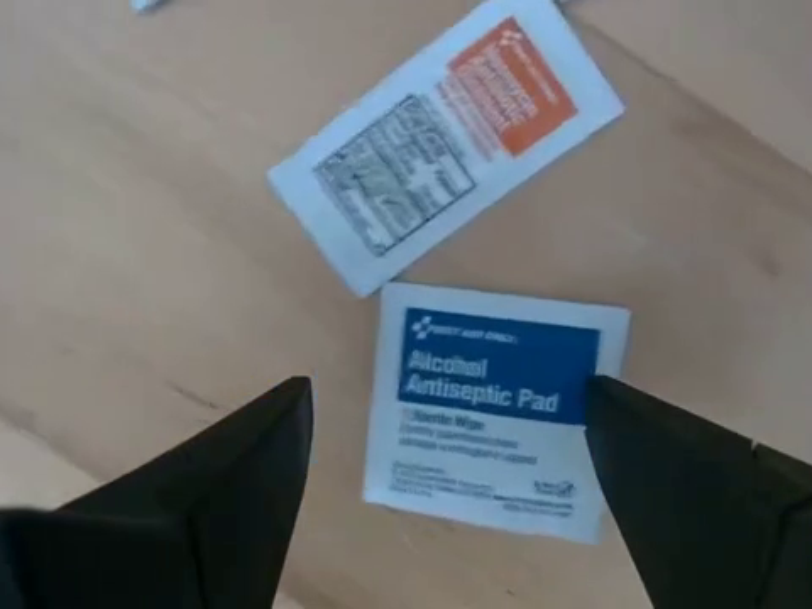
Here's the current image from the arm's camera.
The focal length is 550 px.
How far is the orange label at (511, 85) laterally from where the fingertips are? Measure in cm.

right: 1.1

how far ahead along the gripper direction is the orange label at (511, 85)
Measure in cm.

1.7

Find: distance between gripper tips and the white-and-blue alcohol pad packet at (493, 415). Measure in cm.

1.1

